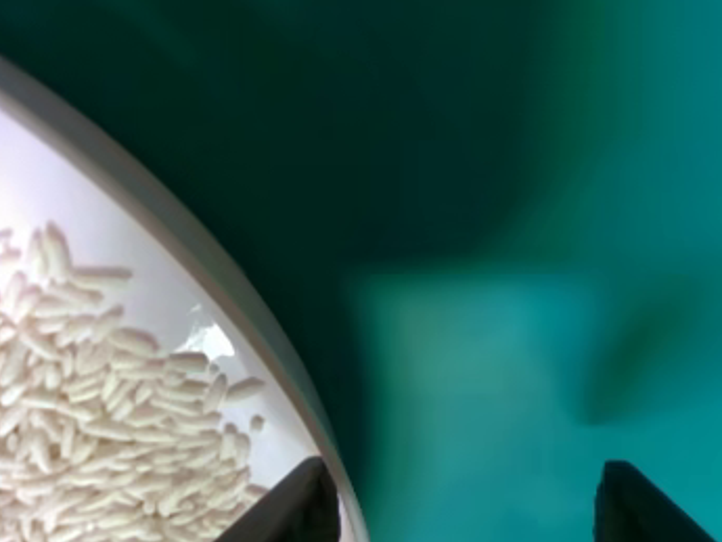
How far does the camera sit from point (x=404, y=534) in centimetres? A rough figure will do. 12 cm
Can you tell if point (x=241, y=28) is more than 20 cm away from the camera? no
Give me the range from the camera to point (x=497, y=105). Use centimetres. A rough figure will do. 8 cm
Which is farther out, point (x=689, y=3) or point (x=212, y=218)? point (x=212, y=218)
I want to know how far point (x=674, y=130) is from the camera. Use centimetres. A rough figure will do. 8 cm
Please report the distance between the lens and point (x=348, y=116). Use centimetres. A rough figure will do. 9 cm
